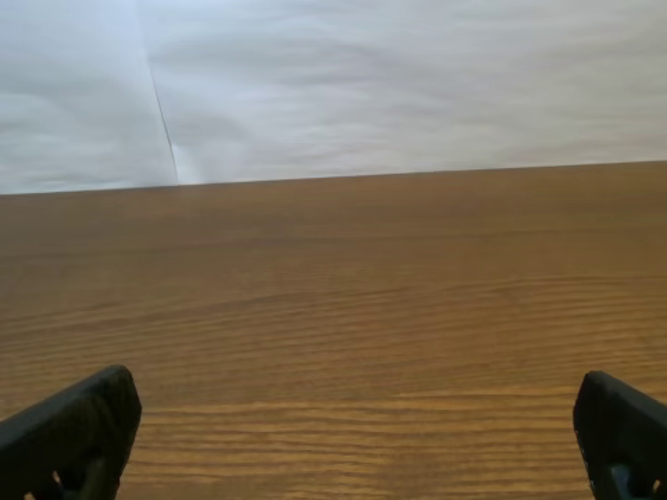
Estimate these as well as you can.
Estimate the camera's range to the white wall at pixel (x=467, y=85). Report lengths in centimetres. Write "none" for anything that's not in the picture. 57.7
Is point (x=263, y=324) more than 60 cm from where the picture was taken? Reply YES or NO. NO.
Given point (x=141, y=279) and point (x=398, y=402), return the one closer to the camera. point (x=398, y=402)
